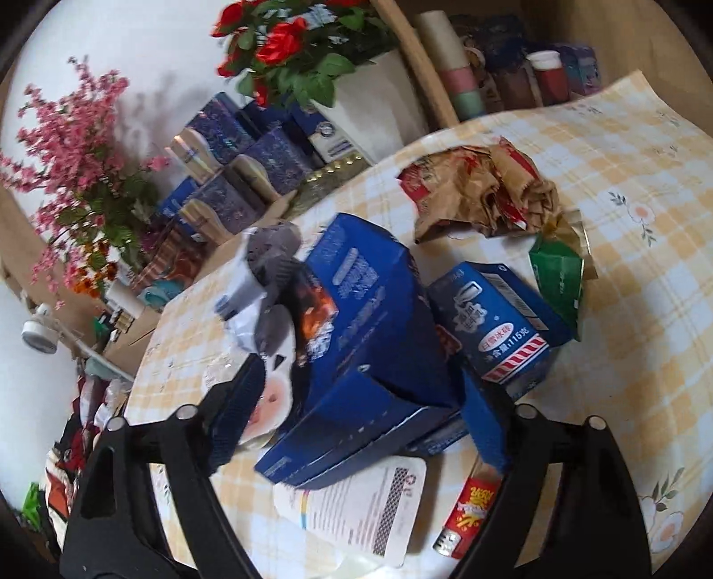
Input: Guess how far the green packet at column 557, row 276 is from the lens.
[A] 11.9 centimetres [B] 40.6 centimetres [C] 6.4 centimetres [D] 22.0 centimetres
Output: A
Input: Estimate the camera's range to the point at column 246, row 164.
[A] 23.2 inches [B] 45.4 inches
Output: A
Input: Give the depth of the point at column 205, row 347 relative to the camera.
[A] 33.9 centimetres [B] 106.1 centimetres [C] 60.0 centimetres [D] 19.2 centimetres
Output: A
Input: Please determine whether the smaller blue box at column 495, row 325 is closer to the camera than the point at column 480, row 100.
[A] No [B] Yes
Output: B
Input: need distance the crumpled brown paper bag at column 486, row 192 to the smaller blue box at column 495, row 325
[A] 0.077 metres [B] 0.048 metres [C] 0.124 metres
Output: A
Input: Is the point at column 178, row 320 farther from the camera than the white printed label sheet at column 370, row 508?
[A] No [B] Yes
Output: B
